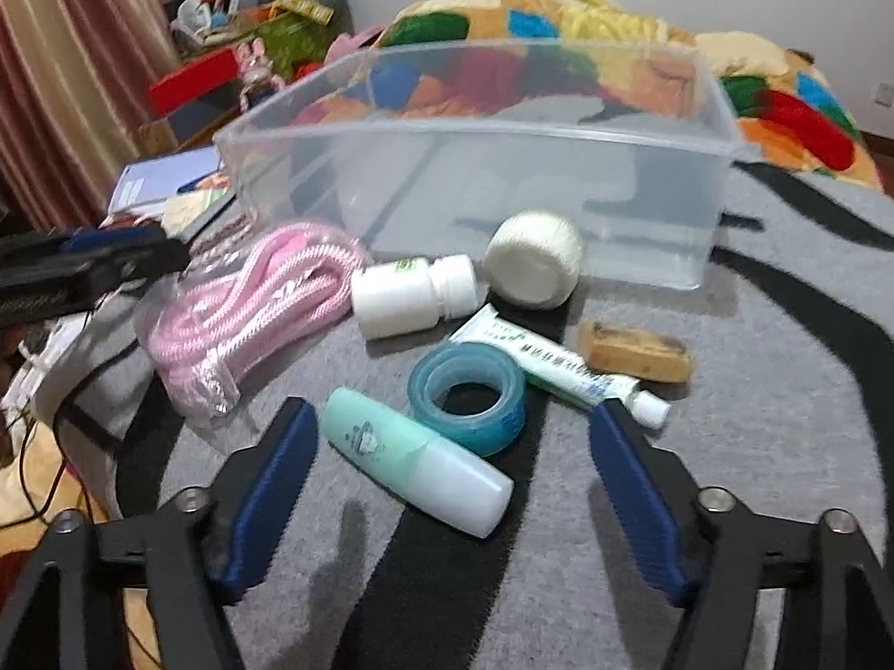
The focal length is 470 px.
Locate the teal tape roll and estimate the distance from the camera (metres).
[466, 393], 0.169 meters

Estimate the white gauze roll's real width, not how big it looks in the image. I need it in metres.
0.038 meters

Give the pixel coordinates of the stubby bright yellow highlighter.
Not in this picture

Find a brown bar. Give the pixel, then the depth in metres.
[636, 351], 0.147 meters

